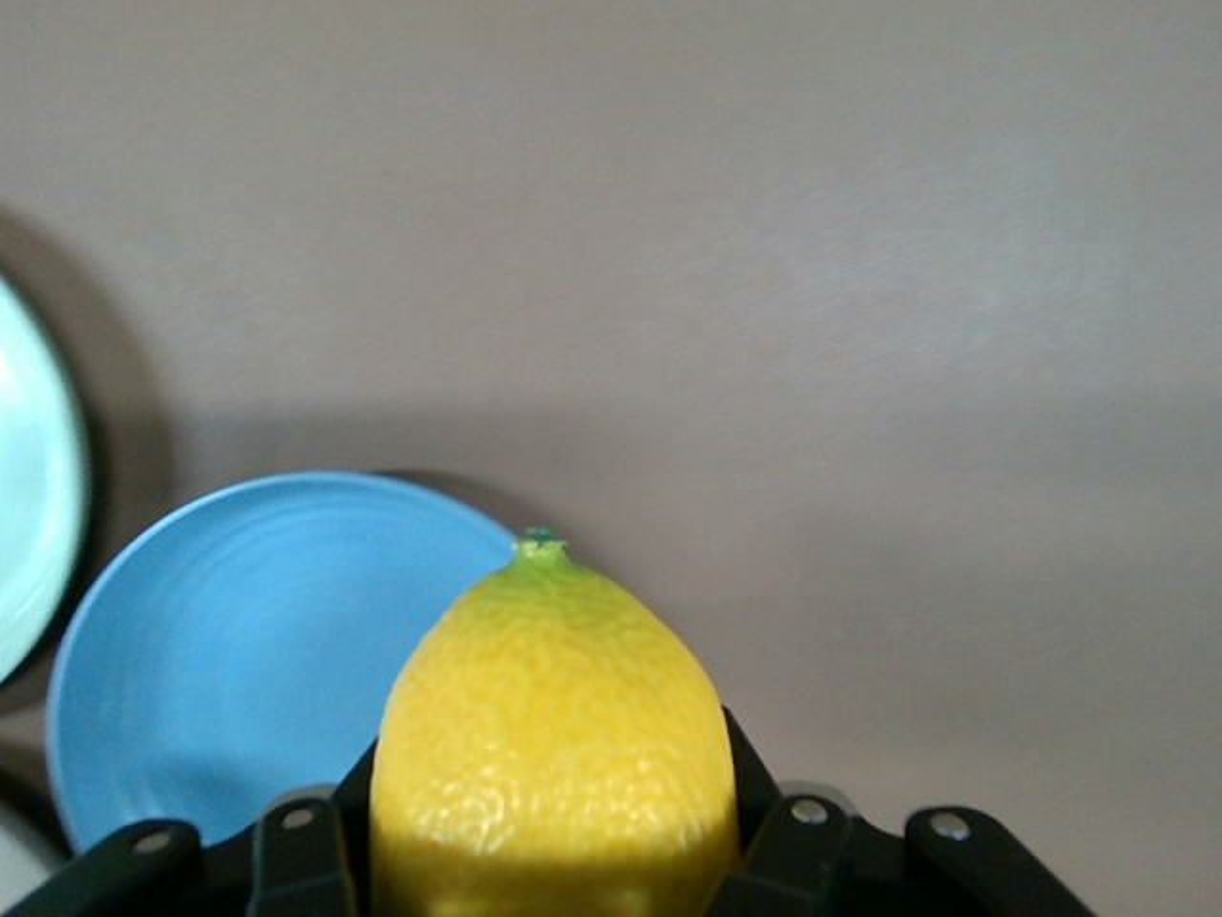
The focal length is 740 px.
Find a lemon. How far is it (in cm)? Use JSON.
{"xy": [554, 768], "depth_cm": 10.1}
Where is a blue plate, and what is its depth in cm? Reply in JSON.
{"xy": [231, 658], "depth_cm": 26.7}
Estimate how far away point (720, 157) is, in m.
0.248
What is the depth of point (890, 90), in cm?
24.4
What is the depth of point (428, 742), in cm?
10.7
